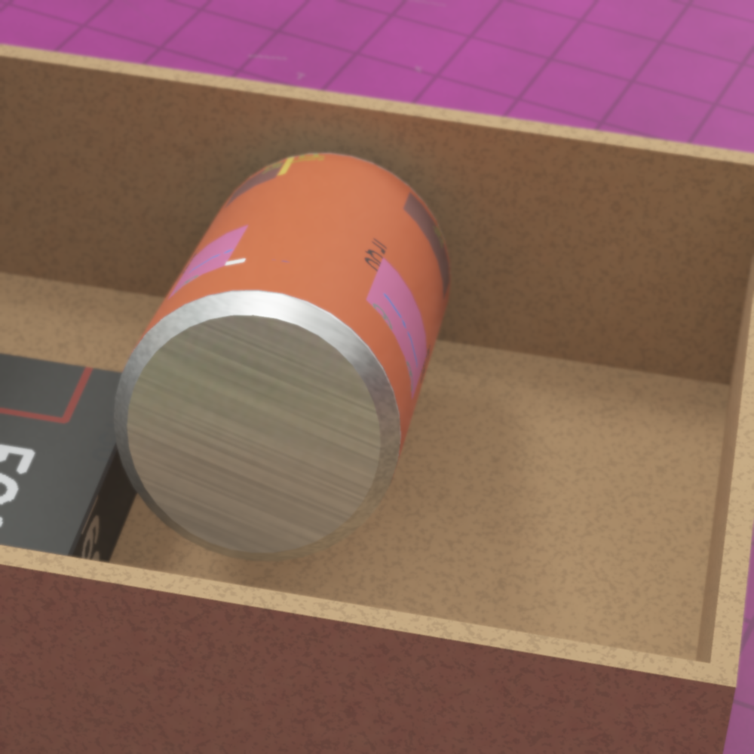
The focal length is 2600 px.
Operator: Give the 3D distance separating the can at pixel (x=286, y=360) and the point at (x=737, y=479). Give it in centimeters. Return JSON.
Robot: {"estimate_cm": 10.3}
Operator: Determine whether the point at (x=523, y=495) is positioned farther from the camera than the point at (x=135, y=669). Return JSON.
Robot: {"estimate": true}
Operator: Say how far the point at (x=135, y=669) is from the point at (x=126, y=95). Give it in centimeters. Return JSON.
Robot: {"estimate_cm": 20.2}
Operator: Quick sanity check: the can at pixel (x=286, y=360) more than 110 cm out from the camera? Return JSON.
Robot: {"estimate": false}
Operator: The point at (x=737, y=479) — depth? Give it in centimeters. Return JSON.
Robot: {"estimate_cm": 57.3}
Operator: Does the point at (x=370, y=243) fall at a range of less than 30 cm from the camera? Return JSON.
Robot: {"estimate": false}
